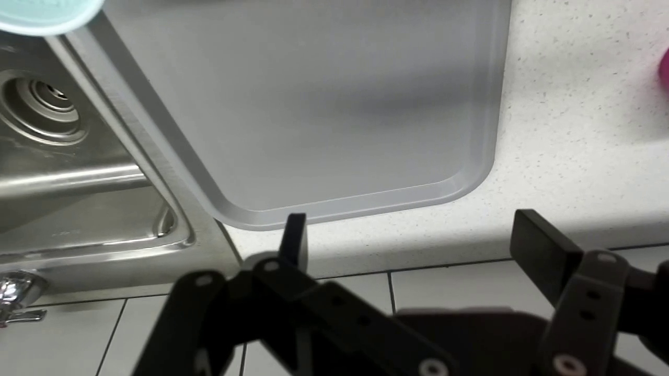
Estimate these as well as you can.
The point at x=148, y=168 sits 395 mm from the camera.
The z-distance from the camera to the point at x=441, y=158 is 390 mm.
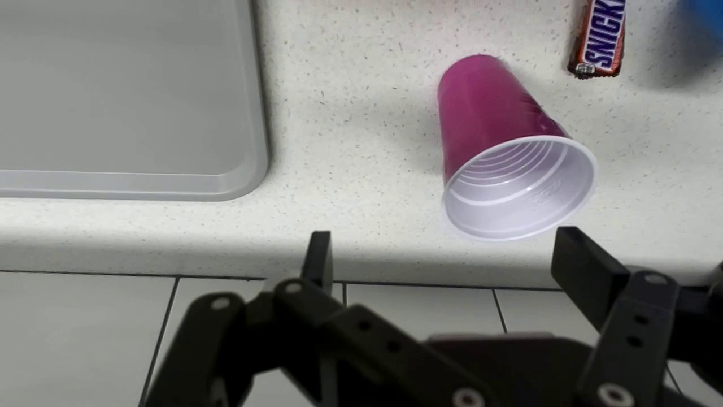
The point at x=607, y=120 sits 358 mm from the camera.
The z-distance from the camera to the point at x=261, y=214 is 427 mm.
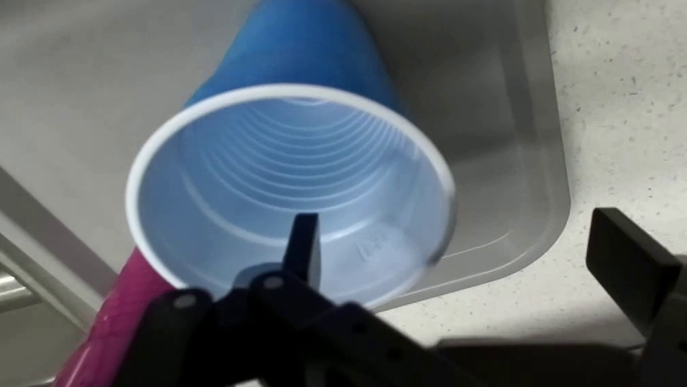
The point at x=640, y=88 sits 259 mm from the camera.
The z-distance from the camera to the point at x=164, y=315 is 103 mm.
